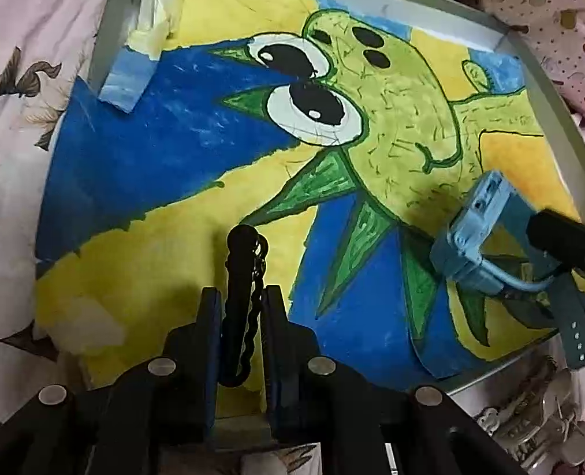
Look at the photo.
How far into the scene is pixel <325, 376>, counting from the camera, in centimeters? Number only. 7.9
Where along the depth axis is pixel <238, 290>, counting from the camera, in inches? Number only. 4.9
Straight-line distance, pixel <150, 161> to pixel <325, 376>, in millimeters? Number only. 114
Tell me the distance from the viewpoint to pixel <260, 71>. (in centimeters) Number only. 18.2
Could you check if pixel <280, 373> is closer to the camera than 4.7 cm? nope
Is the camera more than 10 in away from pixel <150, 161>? nope
